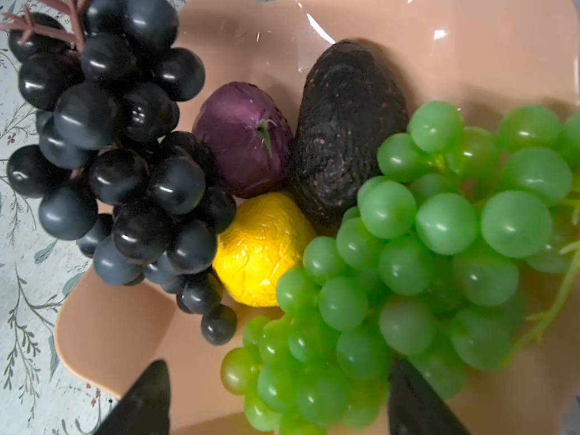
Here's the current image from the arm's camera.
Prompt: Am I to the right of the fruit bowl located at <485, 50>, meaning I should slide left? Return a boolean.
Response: False

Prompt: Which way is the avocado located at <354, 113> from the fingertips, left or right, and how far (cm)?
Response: 3.5 cm right or so.

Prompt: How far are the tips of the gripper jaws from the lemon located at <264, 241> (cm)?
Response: About 7.8 cm from the lemon located at <264, 241>.

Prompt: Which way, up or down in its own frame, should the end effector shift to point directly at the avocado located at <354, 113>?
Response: To aim directly at the avocado located at <354, 113>, the end effector must shift, in its own frame, up.

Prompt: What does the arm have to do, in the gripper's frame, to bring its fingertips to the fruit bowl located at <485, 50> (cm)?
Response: You'd move 9.6 cm right, 5.4 cm up and 11.4 cm forward.

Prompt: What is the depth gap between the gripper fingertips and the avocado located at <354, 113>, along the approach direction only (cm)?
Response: Around 9.8 cm forward.

